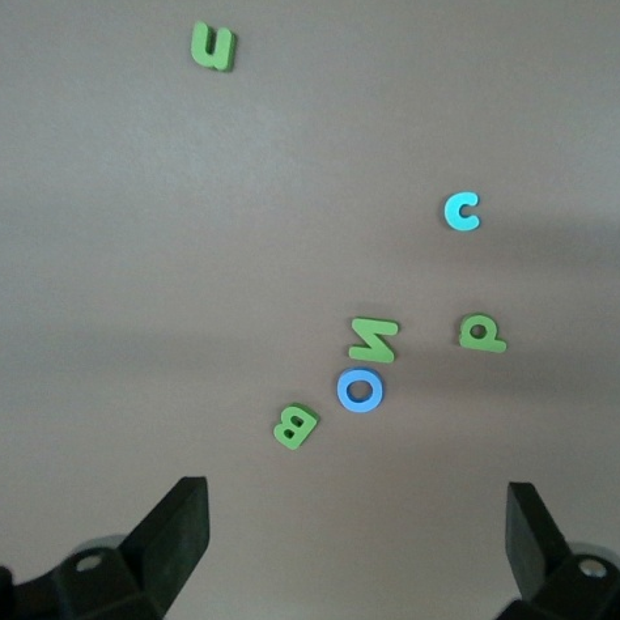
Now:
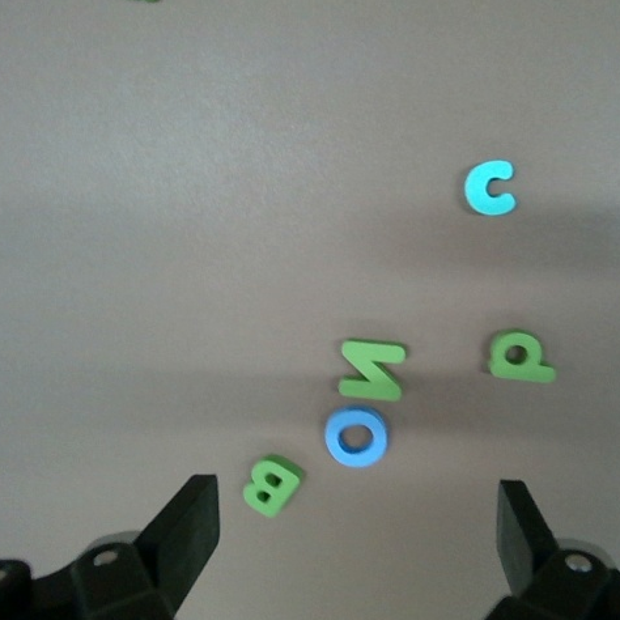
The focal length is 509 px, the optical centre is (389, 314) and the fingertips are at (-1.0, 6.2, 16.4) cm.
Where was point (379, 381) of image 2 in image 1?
[378, 348]
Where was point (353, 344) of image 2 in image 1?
[360, 321]
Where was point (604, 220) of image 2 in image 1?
[548, 235]
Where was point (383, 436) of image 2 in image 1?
[380, 389]
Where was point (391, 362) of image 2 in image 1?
[388, 335]
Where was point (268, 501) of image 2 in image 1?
[292, 437]
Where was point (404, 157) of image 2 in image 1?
[401, 187]
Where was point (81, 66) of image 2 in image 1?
[172, 113]
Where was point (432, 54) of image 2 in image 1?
[424, 114]
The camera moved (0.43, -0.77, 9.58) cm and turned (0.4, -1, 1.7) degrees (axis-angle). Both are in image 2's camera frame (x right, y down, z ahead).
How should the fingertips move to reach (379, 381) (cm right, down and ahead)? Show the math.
Same point in image 1: (378, 348)
Lens distortion: small
With the camera's turn undone = (378, 348) rotated by (-0.4, 1, -1.7) degrees = (388, 352)
Parallax in y = 352 − 381 = -29 px
Pixels from centre = 352 − 314 = 38 px
Depth = (focal length × move down − pixels from centre × move ahead) ÷ parallax = (509 × (-0.77) − 38 × 9.58) ÷ (-29) = (-391.93 − 364.04) ÷ (-29) = -755.97 ÷ (-29) = 26.1 cm
Right of the camera = (x − centre x) × depth ÷ focal length = (379 − 389) × 26.1 ÷ 509 = -0.5 cm
Down from the camera = (y − centre y) × depth ÷ focal length = (381 − 314) × 26.1 ÷ 509 = 3.4 cm
Offset = (right, down, depth) − fingertips = (-0.5, 3.4, 26.1) − (-1.0, 6.2, 16.4) = (0.5, -2.8, 9.7) cm
Between the fingers? no
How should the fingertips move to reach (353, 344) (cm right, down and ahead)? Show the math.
Same point in image 1: (360, 321)
Lens distortion: small
With the camera's turn undone = (360, 321) rotated by (-0.4, 1, -1.7) degrees = (369, 325)
Parallax in y = 325 − 344 = -19 px
Pixels from centre = 325 − 314 = 11 px
Depth = (focal length × move down − pixels from centre × move ahead) ÷ parallax = (509 × (-0.77) − 11 × 9.58) ÷ (-19) = (-391.93 − 105.38) ÷ (-19) = -497.31 ÷ (-19) = 26.2 cm
Right of the camera = (x − centre x) × depth ÷ focal length = (353 − 389) × 26.2 ÷ 509 = -1.9 cm
Down from the camera = (y − centre y) × depth ÷ focal length = (344 − 314) × 26.2 ÷ 509 = 1.5 cm
Offset = (right, down, depth) − fingertips = (-1.9, 1.5, 26.2) − (-1.0, 6.2, 16.4) = (-0.9, -4.7, 9.8) cm
Between the fingers? no
